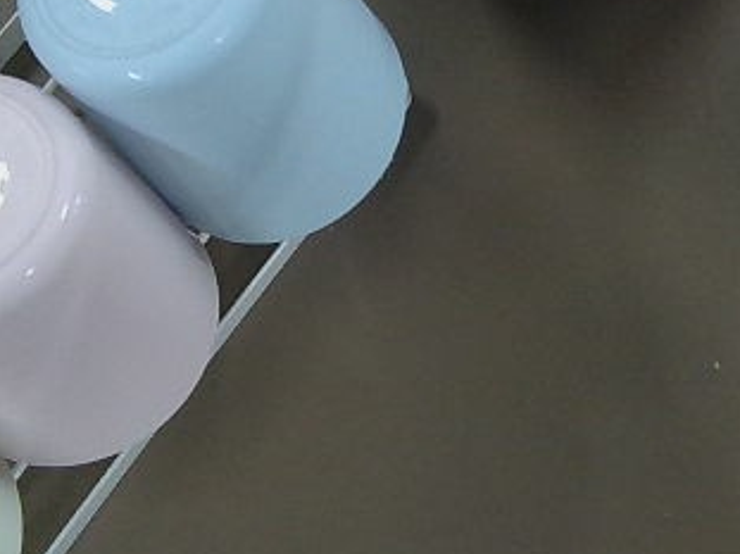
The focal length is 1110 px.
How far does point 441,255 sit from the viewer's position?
14.41 inches

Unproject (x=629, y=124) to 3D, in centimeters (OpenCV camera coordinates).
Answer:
(8.7, -5.1, 36.6)

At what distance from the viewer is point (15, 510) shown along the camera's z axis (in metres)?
0.28

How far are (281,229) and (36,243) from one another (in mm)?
78

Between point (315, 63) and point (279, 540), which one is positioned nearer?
point (315, 63)

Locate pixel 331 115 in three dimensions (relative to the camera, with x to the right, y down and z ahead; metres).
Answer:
(-0.009, -0.038, 0.255)

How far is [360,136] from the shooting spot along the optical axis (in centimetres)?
26.9

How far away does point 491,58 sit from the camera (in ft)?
1.23

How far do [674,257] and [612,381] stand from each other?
0.147ft

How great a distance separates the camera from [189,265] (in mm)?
273

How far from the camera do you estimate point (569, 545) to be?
0.35m

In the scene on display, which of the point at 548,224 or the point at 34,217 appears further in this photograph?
the point at 548,224

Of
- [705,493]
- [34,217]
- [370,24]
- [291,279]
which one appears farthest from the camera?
[291,279]

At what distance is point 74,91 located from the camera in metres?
0.23

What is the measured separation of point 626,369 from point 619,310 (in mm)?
19

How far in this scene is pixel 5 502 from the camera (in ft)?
0.92

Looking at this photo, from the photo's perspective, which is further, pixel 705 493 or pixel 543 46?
pixel 543 46

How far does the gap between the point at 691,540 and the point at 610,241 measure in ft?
0.31

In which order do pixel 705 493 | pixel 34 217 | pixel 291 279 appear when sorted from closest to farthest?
pixel 34 217, pixel 705 493, pixel 291 279

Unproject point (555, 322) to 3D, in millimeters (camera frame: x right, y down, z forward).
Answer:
(60, 14, 359)

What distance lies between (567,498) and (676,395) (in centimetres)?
4.7

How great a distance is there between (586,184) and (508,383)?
0.07 metres

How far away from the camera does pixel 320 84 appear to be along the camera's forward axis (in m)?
0.25
